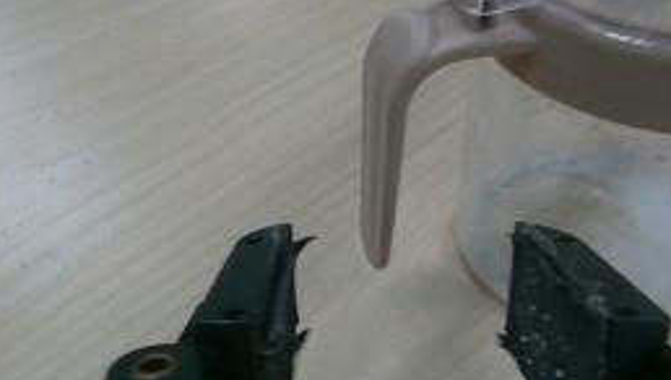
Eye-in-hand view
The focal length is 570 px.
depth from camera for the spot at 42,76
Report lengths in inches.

About 10.9 in from the camera.

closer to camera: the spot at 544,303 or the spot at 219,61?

The spot at 544,303 is closer to the camera.

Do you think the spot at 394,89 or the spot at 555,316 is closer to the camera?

That's the spot at 555,316.

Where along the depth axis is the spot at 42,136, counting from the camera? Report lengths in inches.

9.6 in.

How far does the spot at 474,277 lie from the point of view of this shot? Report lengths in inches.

Close to 6.9 in.

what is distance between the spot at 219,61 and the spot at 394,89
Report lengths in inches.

It comes to 6.9 in.

